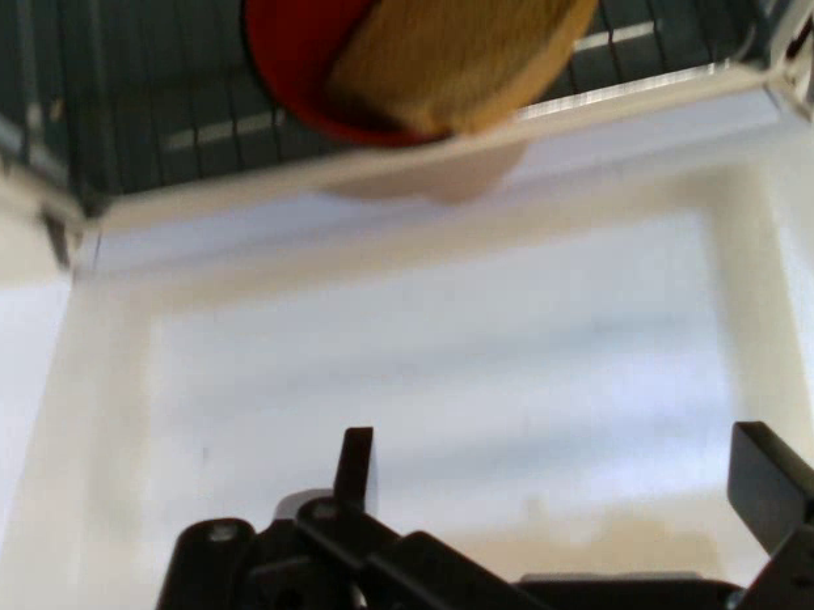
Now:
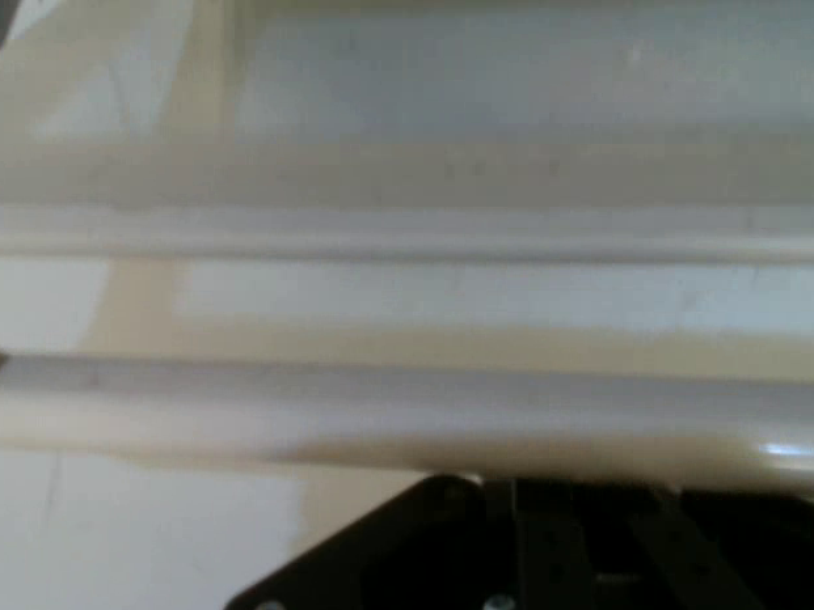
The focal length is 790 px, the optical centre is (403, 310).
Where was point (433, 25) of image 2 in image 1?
[271, 296]
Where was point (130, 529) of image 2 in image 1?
out of view
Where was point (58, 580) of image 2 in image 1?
out of view
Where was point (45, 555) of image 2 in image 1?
out of view
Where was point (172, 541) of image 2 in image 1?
out of view
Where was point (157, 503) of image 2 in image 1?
out of view
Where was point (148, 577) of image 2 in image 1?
out of view
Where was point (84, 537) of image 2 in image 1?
out of view
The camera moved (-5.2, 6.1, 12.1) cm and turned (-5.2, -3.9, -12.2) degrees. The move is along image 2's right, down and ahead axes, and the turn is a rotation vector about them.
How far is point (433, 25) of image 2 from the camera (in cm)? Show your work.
Match in image 1: (271, 296)
Lens distortion: small
Without the rotation = (271, 296) rotated by (5.2, 3.9, 12.2) degrees = (338, 203)
Disparity in y = 203 - 25 = 178 px
Pixels from centre = 203 - 310 = -107 px
Depth = (focal length * move down - pixels from centre * move ahead) / disparity = (790 * 6.1 - (-107) * 12.1) / 178 = (4819 - (-1294.7)) / 178 = 6113.7 / 178 = 34.3 cm
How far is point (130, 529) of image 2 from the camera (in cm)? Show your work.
Match in image 1: out of view, so can't triangulate
Depth by eye ≈ 34.0 cm
